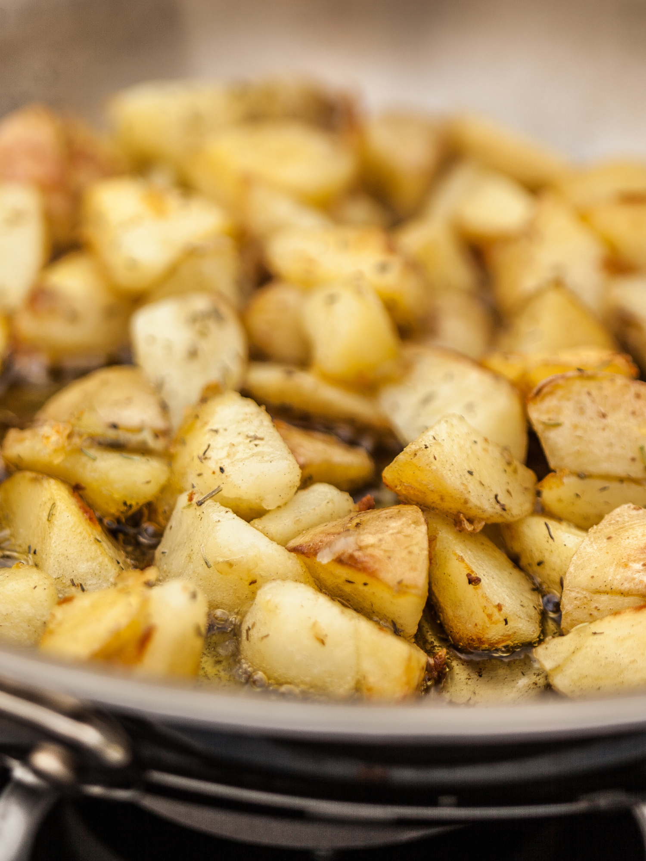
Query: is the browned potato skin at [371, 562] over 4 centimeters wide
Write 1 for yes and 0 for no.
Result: 0
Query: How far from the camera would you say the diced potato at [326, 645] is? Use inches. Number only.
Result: 8.1
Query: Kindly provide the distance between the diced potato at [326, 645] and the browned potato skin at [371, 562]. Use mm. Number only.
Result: 17
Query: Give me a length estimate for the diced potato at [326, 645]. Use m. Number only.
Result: 0.033
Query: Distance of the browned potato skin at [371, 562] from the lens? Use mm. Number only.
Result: 209
